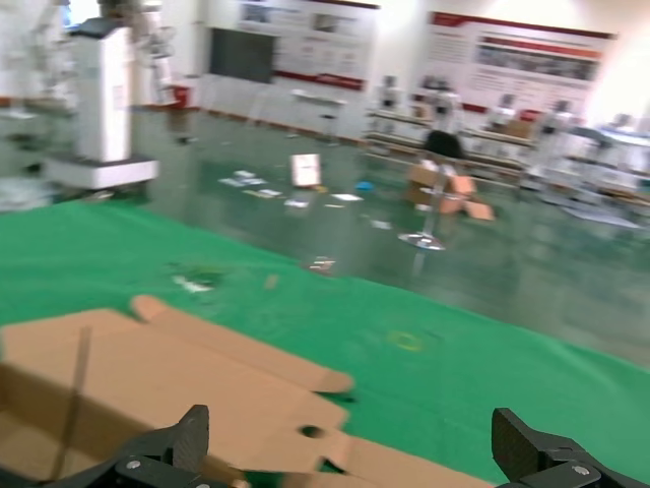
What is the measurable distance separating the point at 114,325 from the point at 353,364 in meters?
0.287

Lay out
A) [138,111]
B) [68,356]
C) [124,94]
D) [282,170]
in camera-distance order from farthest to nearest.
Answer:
[138,111] > [282,170] > [124,94] > [68,356]

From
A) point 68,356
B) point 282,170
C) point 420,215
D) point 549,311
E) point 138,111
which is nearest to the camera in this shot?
point 68,356

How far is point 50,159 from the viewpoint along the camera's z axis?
2853 millimetres

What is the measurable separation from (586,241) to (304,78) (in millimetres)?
3722

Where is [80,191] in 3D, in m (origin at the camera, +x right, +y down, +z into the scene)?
(-1.800, -0.401, 2.881)

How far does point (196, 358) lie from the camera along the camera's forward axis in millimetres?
446

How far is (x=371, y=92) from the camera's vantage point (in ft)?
16.240

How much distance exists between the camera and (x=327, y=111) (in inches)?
202.80

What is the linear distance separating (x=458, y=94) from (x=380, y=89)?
93.7 cm

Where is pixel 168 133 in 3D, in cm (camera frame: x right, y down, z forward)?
(-190.0, -134.8, 473.2)

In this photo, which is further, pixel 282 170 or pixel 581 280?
pixel 282 170

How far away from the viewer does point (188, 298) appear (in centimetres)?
57.9

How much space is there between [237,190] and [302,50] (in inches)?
101.26

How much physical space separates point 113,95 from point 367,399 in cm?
292.9

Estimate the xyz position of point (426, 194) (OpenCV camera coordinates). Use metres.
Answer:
(0.977, -0.513, 3.936)

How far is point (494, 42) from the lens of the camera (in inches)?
175.75

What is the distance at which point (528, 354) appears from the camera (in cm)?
58.9

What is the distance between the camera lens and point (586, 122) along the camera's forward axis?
14.598ft

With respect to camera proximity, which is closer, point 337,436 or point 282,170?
point 337,436

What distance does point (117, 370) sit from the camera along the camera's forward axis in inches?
14.57

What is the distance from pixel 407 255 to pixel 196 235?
2.123m

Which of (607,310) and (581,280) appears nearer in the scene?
(607,310)
